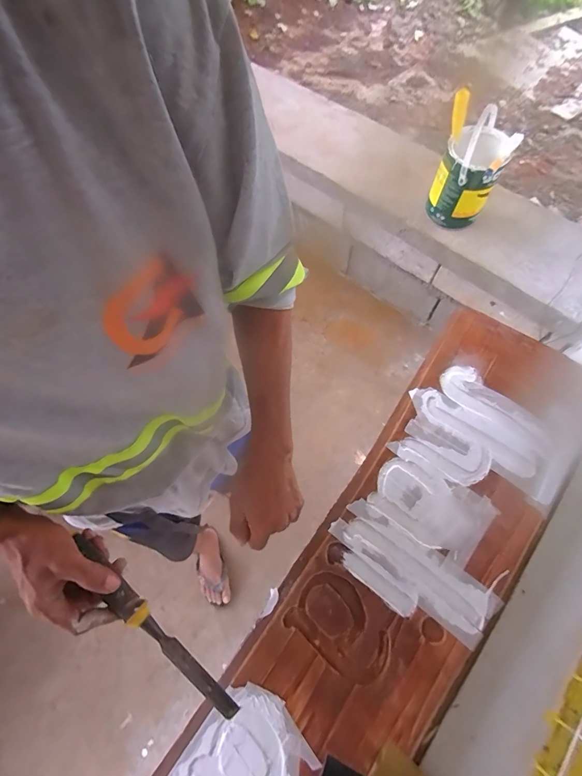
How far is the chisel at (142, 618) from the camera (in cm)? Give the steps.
Endpoints: (73, 538), (233, 717)
Actual span: about 24.9 cm
Span in pixels = sqrt((233 - 73)^2 + (717 - 538)^2) = 240 px
Focal length: about 370 px
Depth = focal length * actual span / span in pixels = 370 * 24.9 / 240 = 38.4 cm
